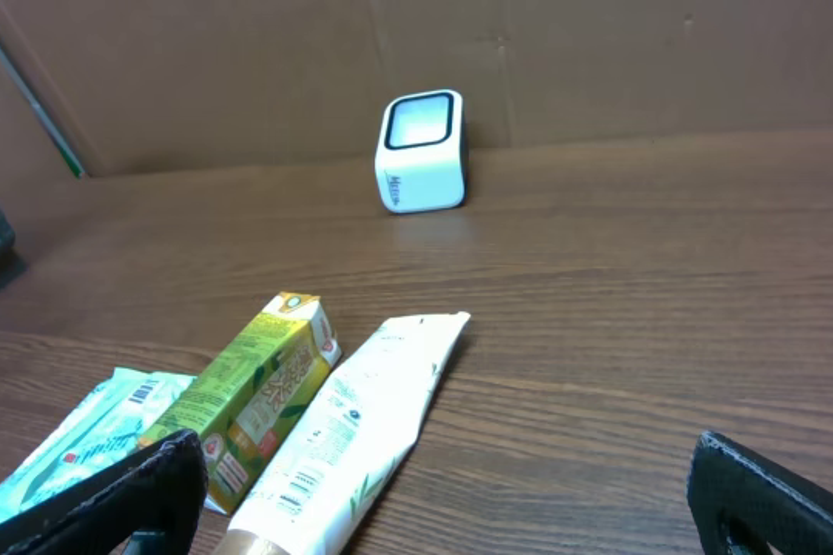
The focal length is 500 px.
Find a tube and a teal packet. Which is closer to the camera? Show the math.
Tube: pixel (350, 440), depth ≈ 27.2 cm
Teal packet: pixel (90, 441), depth ≈ 31.7 cm
Depths: 27.2 < 31.7
Closer to the camera: tube
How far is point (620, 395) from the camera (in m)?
0.30
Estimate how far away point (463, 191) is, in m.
0.52
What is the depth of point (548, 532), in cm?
24.1
